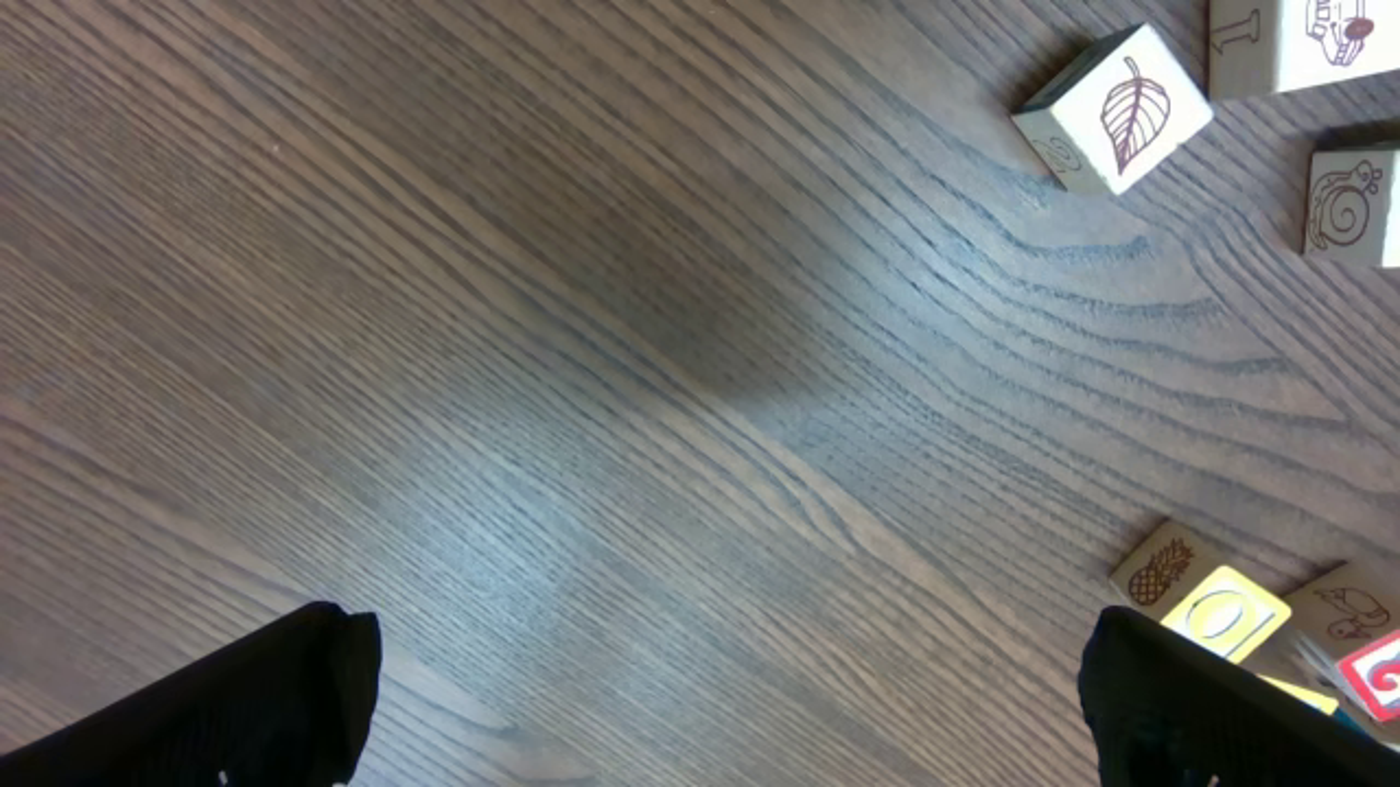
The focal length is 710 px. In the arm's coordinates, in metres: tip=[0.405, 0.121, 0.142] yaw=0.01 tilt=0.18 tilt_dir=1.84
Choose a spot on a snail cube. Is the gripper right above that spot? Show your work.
Snail cube: at (1352, 217)
Spot straight below the gripper: (721, 376)
Gap right in the image ~ 0.172 m
Gap up in the image ~ 0.055 m
Image right, in the arm's axes = (cos(yaw), sin(yaw)) = (cos(0.01), sin(0.01)) = (1.000, 0.010)
Image up, in the arm's axes = (-sin(yaw), cos(yaw)) = (-0.010, 1.000)
Move = gap right * image right + gap up * image up = 0.172 * (1.000, 0.010) + 0.055 * (-0.010, 1.000) = (0.171, 0.057) m
Target = tip + move = (0.405, 0.121) + (0.171, 0.057) = (0.576, 0.178) m
Distance to move = sqrt(0.171**2 + 0.057**2) = 0.180 m
Lined up (within 0.02 m)? 0.180 >= 0.02, so no
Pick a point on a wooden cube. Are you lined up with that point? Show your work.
Wooden cube: at (1105, 121)
Spot straight below the gripper: (721, 376)
Gap right in the image ~ 0.097 m
Gap up in the image ~ 0.078 m
Image right, in the arm's axes = (cos(yaw), sin(yaw)) = (cos(0.01), sin(0.01)) = (1.000, 0.010)
Image up, in the arm's axes = (-sin(yaw), cos(yaw)) = (-0.010, 1.000)
Move = gap right * image right + gap up * image up = 0.097 * (1.000, 0.010) + 0.078 * (-0.010, 1.000) = (0.096, 0.079) m
Target = tip + move = (0.405, 0.121) + (0.096, 0.079) = (0.501, 0.200) m
Distance to move = sqrt(0.096**2 + 0.079**2) = 0.124 m
Lined up (within 0.02 m)? 0.124 >= 0.02, so no
